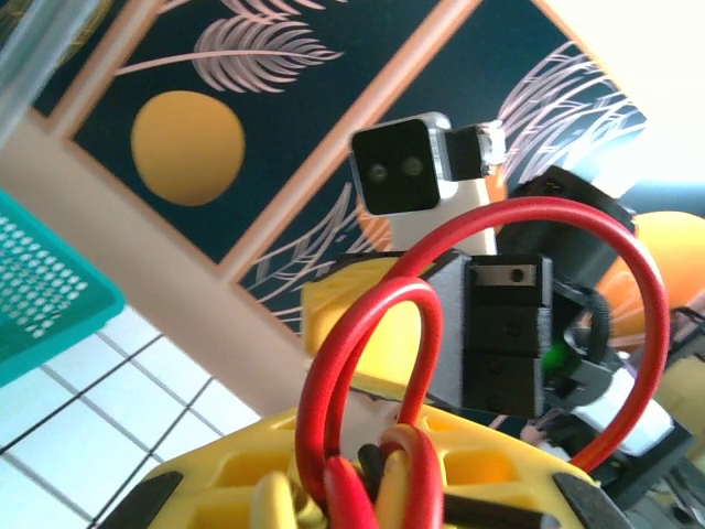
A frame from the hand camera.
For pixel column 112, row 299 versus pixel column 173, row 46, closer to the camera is pixel column 112, row 299.
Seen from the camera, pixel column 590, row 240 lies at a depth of 23.8cm.
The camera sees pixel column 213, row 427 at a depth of 58.4cm.
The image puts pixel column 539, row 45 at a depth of 61.8cm.
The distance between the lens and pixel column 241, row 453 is 7.1cm.
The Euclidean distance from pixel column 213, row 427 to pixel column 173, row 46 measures 55.9cm.
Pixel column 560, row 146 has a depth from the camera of 64.4cm.
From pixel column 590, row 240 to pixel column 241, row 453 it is 22.9cm.
